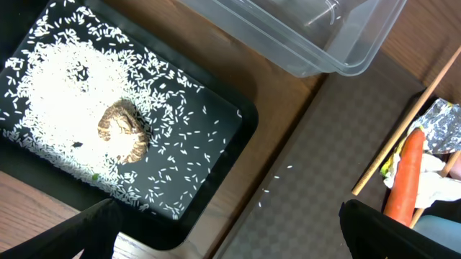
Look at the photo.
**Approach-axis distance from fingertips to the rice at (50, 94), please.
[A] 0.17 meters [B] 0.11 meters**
A

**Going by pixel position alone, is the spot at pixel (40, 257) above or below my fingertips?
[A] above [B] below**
B

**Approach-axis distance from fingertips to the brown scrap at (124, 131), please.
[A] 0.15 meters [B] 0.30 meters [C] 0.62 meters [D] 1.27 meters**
A

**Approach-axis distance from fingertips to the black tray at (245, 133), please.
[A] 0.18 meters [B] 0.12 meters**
A

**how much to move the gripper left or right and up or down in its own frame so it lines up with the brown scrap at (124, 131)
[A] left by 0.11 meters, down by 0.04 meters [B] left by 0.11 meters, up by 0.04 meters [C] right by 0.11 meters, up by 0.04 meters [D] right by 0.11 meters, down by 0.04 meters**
A

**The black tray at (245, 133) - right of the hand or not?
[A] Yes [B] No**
A

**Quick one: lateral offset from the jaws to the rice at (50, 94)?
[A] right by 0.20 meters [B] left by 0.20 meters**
B

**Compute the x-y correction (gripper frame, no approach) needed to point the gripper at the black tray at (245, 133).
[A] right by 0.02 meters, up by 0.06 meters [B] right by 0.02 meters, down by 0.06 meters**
B

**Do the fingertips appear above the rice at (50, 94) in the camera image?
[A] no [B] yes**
A

